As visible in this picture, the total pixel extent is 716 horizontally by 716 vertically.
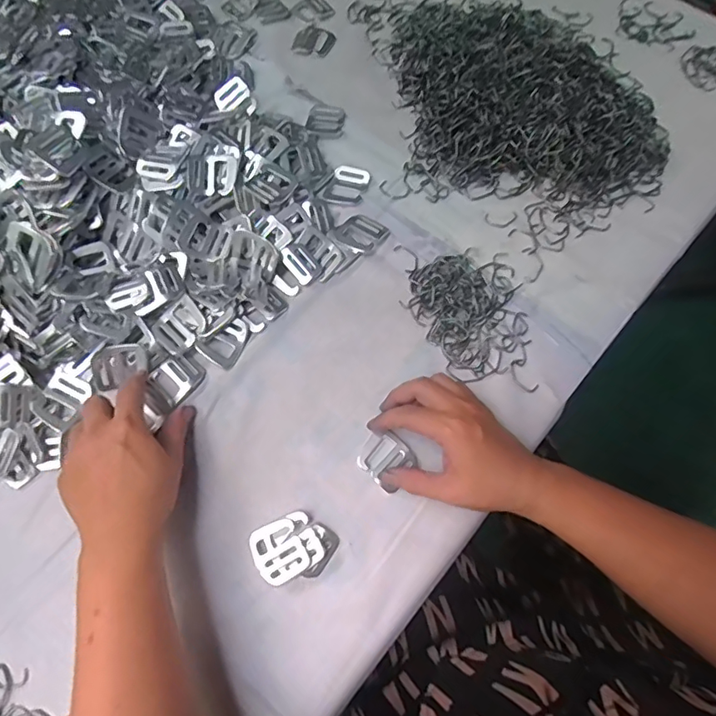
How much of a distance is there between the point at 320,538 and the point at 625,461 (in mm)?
1070

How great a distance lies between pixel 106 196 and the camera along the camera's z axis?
47.4 centimetres

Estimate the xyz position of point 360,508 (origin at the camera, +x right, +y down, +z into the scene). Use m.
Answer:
(0.002, 0.120, 0.412)

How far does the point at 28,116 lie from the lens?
46.2 cm

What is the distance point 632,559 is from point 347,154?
1.464 ft

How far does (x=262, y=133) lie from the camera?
0.522 m

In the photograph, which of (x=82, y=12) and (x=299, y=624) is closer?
(x=299, y=624)

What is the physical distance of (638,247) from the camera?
0.501 m

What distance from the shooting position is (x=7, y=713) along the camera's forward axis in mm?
367

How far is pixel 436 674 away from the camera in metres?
0.407

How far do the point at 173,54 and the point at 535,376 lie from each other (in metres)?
0.521

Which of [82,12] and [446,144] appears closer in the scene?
[446,144]

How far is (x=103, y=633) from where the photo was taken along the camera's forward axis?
0.305 metres

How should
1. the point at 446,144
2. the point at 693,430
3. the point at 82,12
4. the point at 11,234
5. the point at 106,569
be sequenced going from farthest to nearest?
1. the point at 693,430
2. the point at 82,12
3. the point at 446,144
4. the point at 11,234
5. the point at 106,569

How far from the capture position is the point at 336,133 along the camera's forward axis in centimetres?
55.4

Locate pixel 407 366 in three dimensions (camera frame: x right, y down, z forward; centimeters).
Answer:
(4.4, 0.8, 45.7)

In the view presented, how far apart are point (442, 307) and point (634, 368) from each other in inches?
36.32

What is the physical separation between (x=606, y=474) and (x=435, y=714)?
1015 mm

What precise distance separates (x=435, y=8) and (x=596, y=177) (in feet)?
0.963

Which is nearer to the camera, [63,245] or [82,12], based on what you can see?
[63,245]

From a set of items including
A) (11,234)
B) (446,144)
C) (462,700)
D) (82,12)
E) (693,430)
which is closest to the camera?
(462,700)

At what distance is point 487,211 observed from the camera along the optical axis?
515 millimetres

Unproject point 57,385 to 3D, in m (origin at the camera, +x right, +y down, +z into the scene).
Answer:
(-0.261, 0.024, 0.449)
